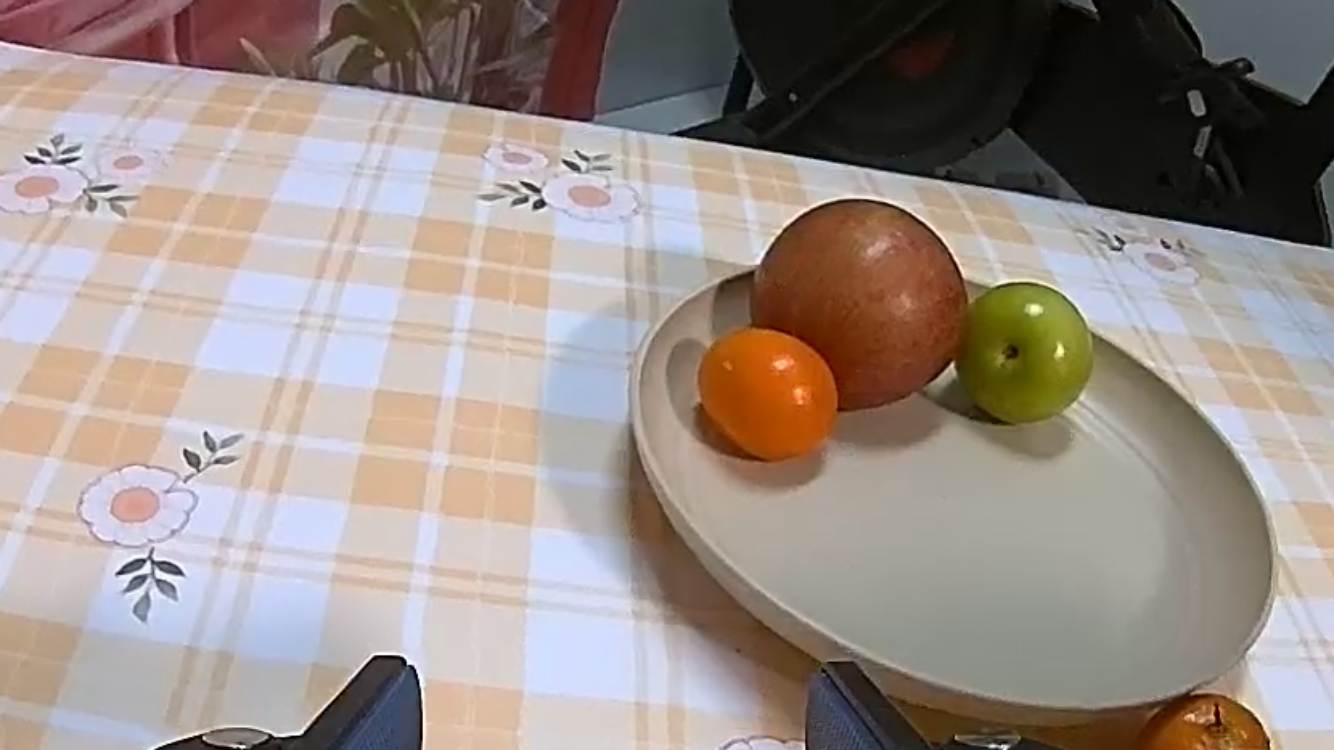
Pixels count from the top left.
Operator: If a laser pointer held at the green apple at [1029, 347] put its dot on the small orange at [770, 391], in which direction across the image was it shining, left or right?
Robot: left
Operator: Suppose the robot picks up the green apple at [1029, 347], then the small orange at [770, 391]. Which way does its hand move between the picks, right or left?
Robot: left
